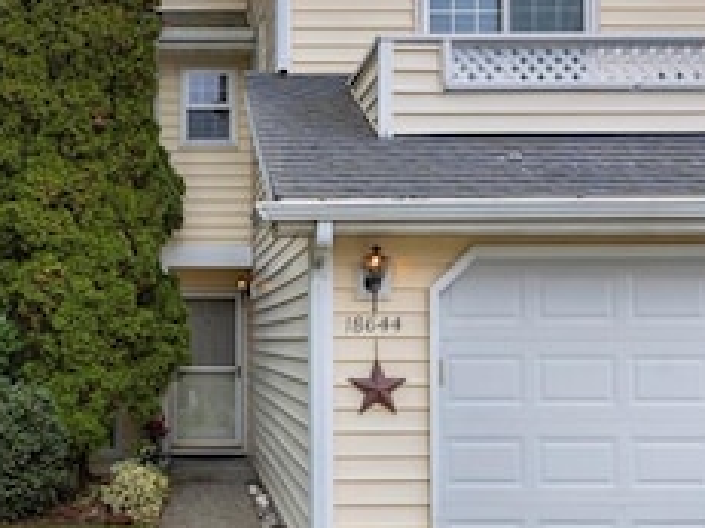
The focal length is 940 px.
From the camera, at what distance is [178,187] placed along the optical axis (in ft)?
35.7

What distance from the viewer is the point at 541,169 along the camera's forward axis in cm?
742

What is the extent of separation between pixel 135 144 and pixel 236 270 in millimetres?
2499

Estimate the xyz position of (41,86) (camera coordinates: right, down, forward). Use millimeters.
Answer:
(-3421, -1947, 9904)

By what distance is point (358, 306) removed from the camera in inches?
271

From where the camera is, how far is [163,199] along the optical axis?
1056 centimetres

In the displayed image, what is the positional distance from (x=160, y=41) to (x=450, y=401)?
6.76m

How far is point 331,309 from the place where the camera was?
682 centimetres

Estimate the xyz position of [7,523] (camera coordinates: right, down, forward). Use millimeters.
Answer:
(-3484, 2624, 8896)

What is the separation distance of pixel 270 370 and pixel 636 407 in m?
4.04

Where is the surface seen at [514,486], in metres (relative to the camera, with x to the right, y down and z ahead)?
(1.11, 1.63, 7.13)

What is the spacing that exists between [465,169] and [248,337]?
5.81 metres

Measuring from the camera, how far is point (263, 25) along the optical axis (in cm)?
1110

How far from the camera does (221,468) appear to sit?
473 inches

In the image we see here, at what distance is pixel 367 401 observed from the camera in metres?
6.84

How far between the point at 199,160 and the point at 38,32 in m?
2.84

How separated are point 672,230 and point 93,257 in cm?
565

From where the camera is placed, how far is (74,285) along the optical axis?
9.63 metres
